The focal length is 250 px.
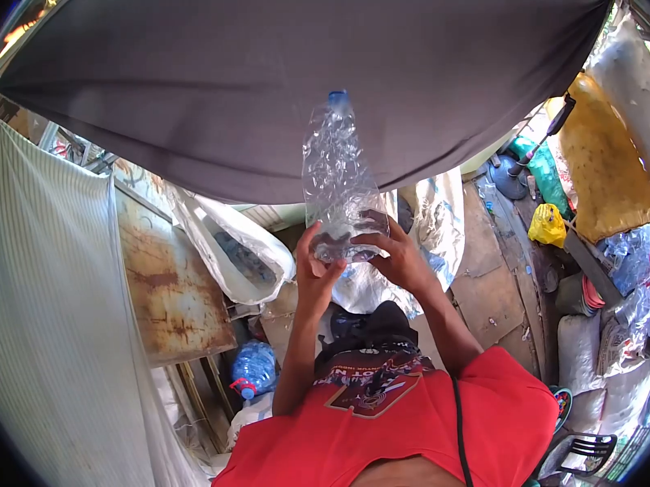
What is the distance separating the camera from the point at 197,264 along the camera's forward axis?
119.1 cm

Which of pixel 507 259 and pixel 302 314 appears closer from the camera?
pixel 302 314

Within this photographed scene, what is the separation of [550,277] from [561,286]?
189 millimetres

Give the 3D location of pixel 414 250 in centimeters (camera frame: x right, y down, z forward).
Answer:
(13.6, 1.2, 36.2)

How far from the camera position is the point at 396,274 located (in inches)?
14.40

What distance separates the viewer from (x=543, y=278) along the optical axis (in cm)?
128.5

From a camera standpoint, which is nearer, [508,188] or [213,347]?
[213,347]

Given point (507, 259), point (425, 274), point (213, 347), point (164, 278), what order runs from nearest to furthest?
point (425, 274)
point (164, 278)
point (213, 347)
point (507, 259)

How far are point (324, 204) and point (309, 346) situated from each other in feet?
0.779

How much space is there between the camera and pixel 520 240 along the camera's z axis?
146.0 centimetres

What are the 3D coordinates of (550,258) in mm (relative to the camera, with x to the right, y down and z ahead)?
(1776, 162, 1364)

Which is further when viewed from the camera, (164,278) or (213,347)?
(213,347)

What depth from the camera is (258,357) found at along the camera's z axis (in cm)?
123.3

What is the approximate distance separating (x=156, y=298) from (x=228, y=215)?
1.412 feet

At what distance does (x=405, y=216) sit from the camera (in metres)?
1.345

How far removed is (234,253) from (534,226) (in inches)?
80.39

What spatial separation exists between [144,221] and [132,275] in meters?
0.252

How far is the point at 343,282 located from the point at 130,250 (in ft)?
3.145

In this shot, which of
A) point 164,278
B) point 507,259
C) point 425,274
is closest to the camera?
point 425,274

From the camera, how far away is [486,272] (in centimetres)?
139.8

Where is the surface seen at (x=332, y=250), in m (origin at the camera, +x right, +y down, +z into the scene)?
(0.012, 0.012, 0.391)

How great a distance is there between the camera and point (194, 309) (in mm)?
994

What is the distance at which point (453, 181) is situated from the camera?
961 mm
